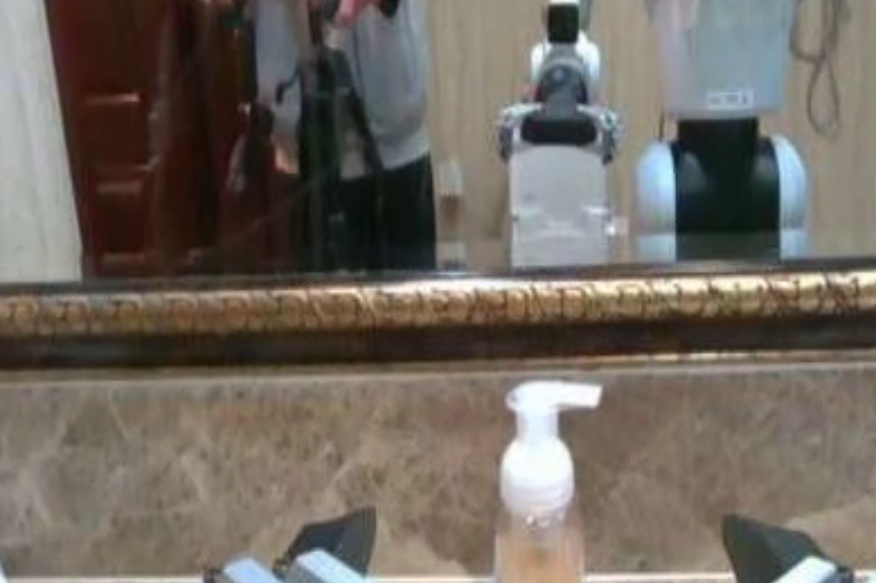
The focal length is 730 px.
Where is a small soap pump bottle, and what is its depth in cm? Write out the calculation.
Location: (541, 534)
Edge pixels: (501, 495), (572, 501)
Apparent size = √((572 − 501)² + (501 − 495)²) = 71 px
Real size ≈ 4.0 cm
Depth = focal length × real size ÷ apparent size = 730 × 4.0 ÷ 71 = 41.1 cm
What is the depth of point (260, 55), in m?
1.439
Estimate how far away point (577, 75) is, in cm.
85.9
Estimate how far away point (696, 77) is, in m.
1.011
